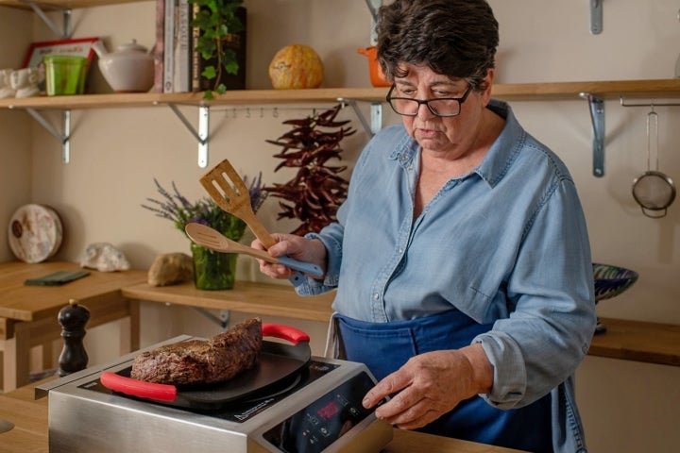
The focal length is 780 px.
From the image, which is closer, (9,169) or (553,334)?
(553,334)

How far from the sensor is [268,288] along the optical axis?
2.49 metres

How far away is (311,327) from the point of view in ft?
8.31

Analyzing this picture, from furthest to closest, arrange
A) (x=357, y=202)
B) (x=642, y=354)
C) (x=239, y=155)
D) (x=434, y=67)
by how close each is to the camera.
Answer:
(x=239, y=155) > (x=642, y=354) > (x=357, y=202) > (x=434, y=67)

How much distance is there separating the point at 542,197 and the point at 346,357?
0.47 metres

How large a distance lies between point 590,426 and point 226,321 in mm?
1215

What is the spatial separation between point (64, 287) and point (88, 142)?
2.15 feet

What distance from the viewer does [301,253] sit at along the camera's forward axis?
57.0 inches

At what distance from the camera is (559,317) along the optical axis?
3.80 feet

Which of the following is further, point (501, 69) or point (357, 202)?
point (501, 69)

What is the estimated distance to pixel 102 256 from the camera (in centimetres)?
275

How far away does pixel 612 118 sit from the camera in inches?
81.3

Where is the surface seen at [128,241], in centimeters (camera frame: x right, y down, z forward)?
(-77, 5, 283)

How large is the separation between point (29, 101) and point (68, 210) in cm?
50

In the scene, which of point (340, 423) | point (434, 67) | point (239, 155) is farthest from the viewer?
point (239, 155)

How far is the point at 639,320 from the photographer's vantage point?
81.4 inches

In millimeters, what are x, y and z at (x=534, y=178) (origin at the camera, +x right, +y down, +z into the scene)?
(312, -77, 1254)

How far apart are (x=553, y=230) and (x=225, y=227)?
1.38 metres

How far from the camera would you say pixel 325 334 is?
2500 mm

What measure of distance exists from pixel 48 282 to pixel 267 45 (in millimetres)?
1033

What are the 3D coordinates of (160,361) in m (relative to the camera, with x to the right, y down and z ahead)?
(-0.22, 0.16, 0.94)

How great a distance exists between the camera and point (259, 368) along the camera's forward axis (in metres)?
1.03

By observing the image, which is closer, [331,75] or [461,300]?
[461,300]
